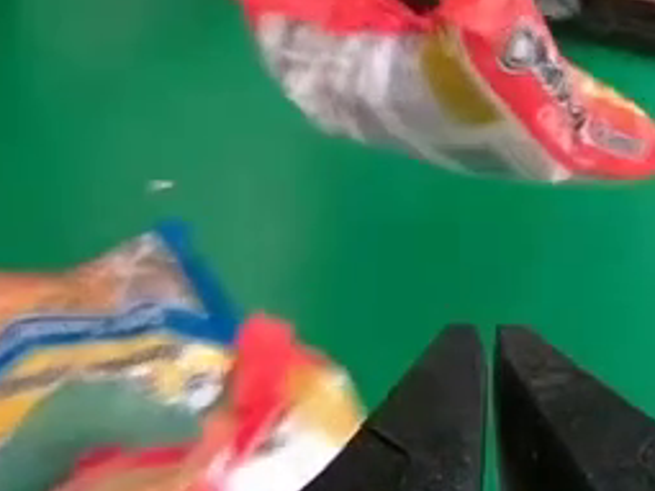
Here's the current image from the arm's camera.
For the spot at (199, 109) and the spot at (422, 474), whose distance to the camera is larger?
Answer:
the spot at (199, 109)
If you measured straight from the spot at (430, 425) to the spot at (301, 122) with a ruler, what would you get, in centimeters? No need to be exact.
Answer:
44 centimeters
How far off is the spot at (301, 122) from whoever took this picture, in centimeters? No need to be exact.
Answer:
51 centimeters
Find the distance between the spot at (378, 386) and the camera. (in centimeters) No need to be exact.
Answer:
37 centimeters
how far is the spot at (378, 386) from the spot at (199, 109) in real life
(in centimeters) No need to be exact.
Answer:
22 centimeters
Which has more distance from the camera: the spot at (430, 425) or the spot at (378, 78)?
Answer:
the spot at (378, 78)
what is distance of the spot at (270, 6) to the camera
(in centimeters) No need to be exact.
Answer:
25 centimeters
